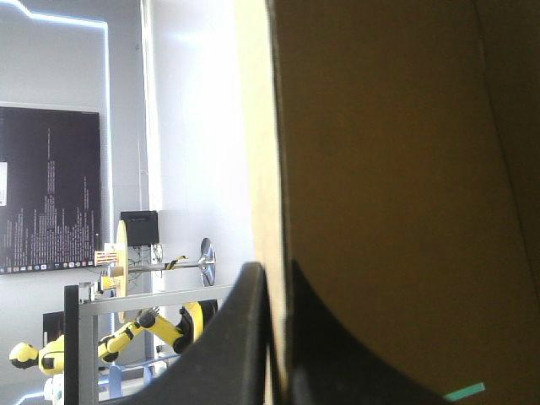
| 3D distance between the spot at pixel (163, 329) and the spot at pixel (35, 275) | 7 ft |
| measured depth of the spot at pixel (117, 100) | 17 ft |
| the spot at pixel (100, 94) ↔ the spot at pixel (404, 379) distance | 18 ft |
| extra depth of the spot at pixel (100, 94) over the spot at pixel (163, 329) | 5 ft |
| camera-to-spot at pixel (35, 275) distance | 15 ft |
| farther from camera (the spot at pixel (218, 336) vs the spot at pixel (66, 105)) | the spot at pixel (66, 105) |
